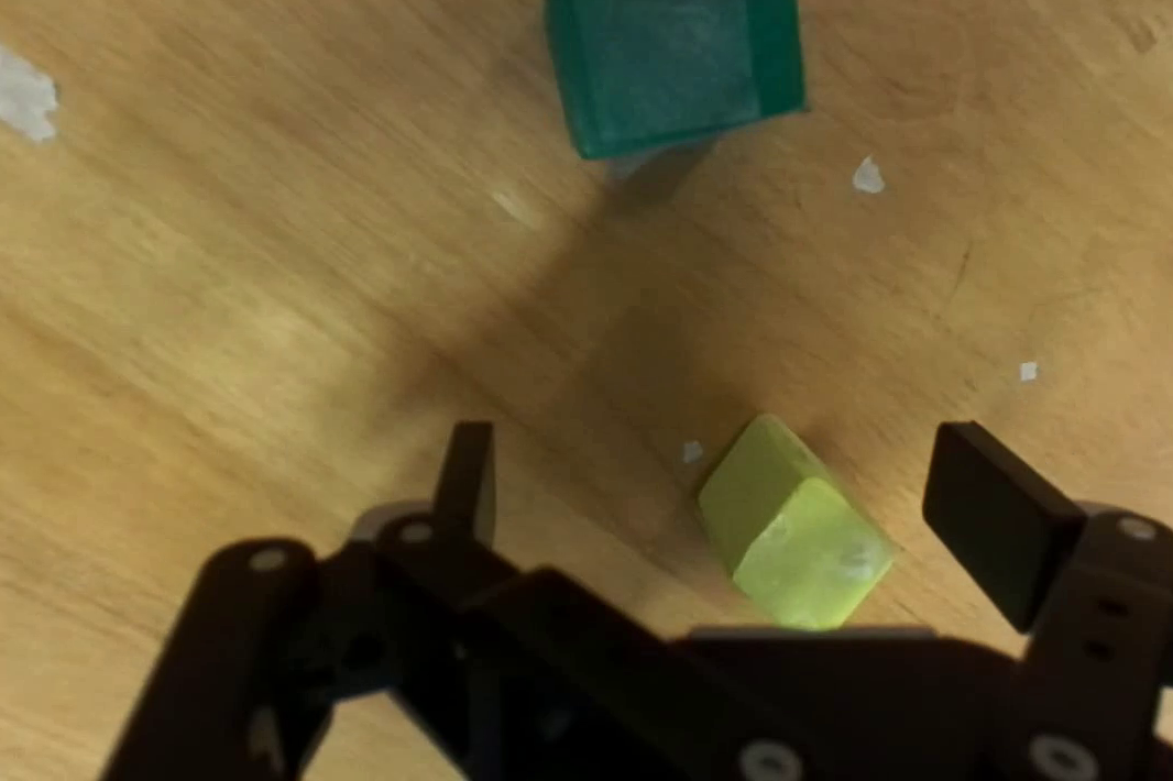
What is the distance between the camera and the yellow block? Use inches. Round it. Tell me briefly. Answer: 6 in from the camera.
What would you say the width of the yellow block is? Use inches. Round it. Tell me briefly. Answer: Close to 1 in.
